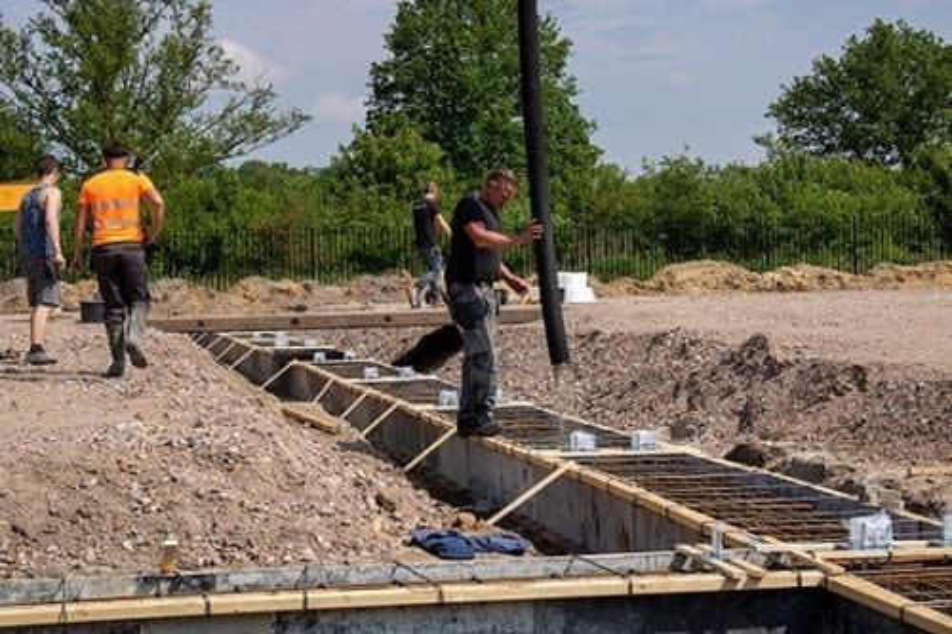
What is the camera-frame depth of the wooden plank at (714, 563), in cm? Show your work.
Edge pixels: (674, 555), (744, 571)
Real size across the view ≈ 27.6 cm
Size in pixels = √((744 − 674)² + (571 − 555)²) = 72 px
Focal length ≈ 1900 px
Distance from the camera = focal length × real size ÷ size in pixels = 1900 × 27.6 ÷ 72 = 728.3 cm
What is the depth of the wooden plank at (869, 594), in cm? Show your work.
Edge pixels: (825, 577), (903, 610)
Real size across the view ≈ 30.4 cm
Size in pixels = √((903 − 825)² + (610 − 577)²) = 85 px
Distance from the camera = focal length × real size ÷ size in pixels = 1900 × 30.4 ÷ 85 = 679.5 cm
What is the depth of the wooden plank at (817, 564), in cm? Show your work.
Edge pixels: (788, 550), (842, 574)
Real size across the view ≈ 22.8 cm
Size in pixels = √((842 − 788)² + (574 − 550)²) = 59 px
Distance from the camera = focal length × real size ÷ size in pixels = 1900 × 22.8 ÷ 59 = 734.2 cm
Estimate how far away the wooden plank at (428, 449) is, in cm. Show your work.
Edge pixels: (402, 472), (456, 428)
Real size across the view ≈ 44.9 cm
Size in pixels = √((456 − 402)² + (472 − 428)²) = 70 px
Distance from the camera = focal length × real size ÷ size in pixels = 1900 × 44.9 ÷ 70 = 1218.7 cm
